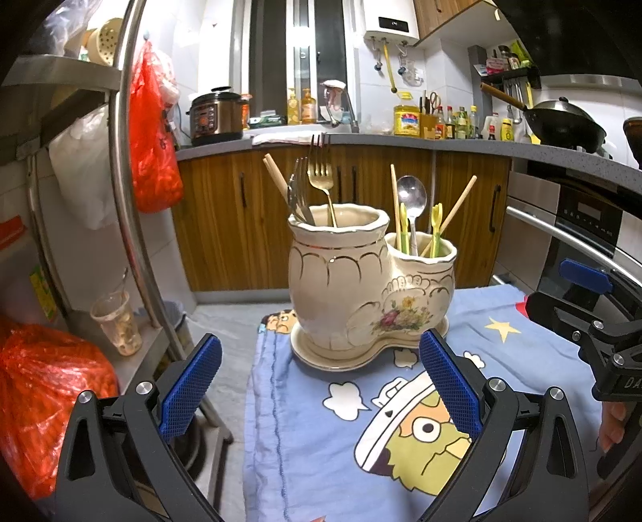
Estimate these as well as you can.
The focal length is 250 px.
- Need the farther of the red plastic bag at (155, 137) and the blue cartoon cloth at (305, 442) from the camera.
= red plastic bag
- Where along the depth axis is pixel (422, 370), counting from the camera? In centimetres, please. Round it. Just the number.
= 23
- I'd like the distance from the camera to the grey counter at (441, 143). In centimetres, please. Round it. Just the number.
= 82
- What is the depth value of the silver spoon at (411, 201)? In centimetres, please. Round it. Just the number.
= 26
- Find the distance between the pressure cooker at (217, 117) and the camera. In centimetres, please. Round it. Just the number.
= 88
